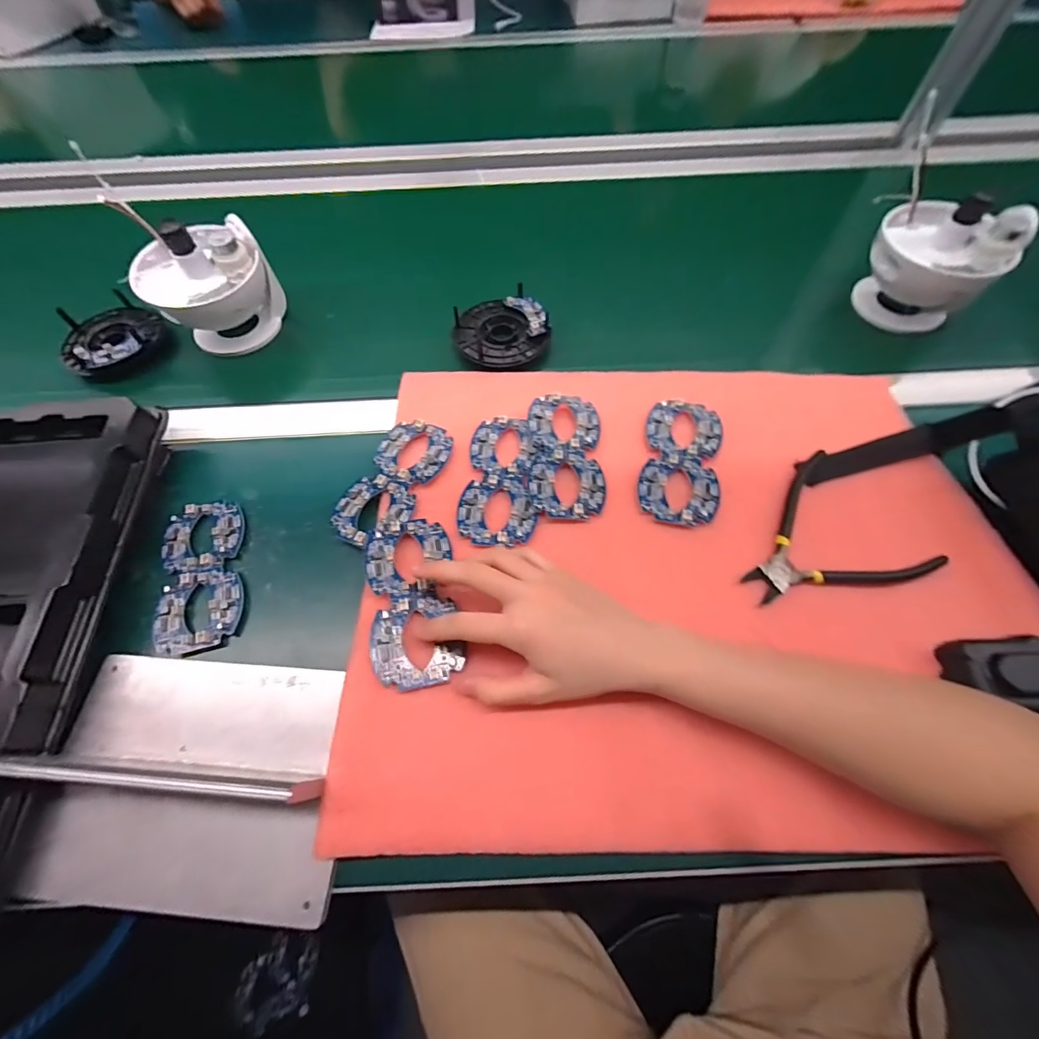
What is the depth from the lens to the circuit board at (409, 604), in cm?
32.8
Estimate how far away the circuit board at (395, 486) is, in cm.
37.8
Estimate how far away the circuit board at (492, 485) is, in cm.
37.8
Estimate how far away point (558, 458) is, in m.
0.384
